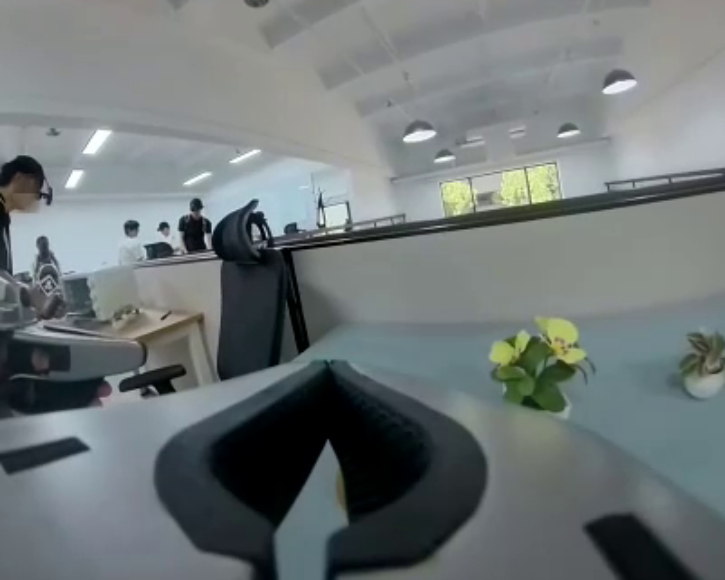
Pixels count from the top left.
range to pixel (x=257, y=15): 2.0 m
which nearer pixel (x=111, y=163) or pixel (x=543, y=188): pixel (x=111, y=163)
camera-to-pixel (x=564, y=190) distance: 4.4 m
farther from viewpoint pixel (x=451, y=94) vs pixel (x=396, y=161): pixel (x=396, y=161)
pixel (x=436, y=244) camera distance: 0.6 m
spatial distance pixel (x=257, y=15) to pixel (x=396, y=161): 3.9 m
